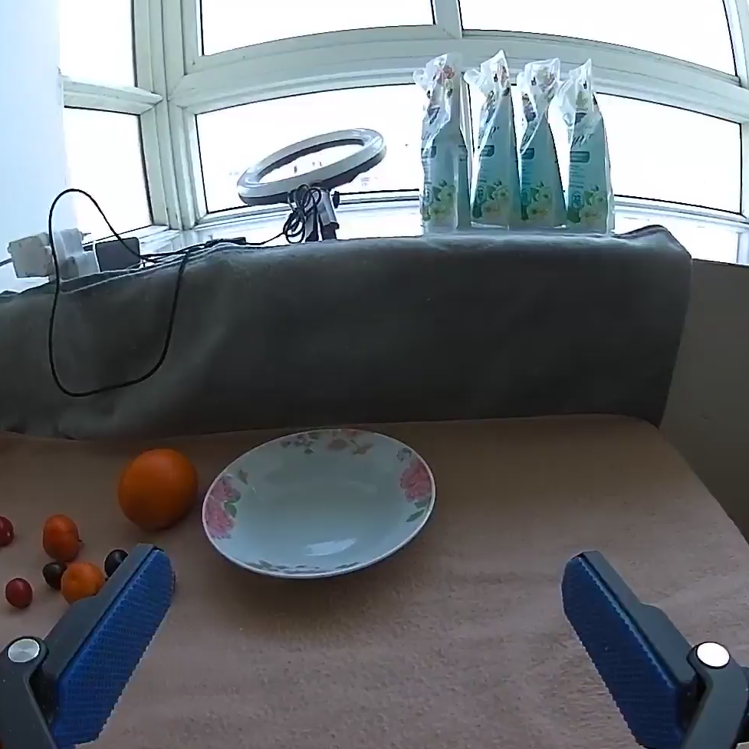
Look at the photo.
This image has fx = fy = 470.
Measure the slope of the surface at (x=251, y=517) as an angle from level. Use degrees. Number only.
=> 23
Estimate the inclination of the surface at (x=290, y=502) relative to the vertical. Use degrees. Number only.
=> 81
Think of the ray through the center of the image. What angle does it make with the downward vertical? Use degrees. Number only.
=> 66
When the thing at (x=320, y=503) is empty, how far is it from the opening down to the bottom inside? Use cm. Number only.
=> 2.4
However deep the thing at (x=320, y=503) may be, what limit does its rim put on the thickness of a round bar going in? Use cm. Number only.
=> 16.4
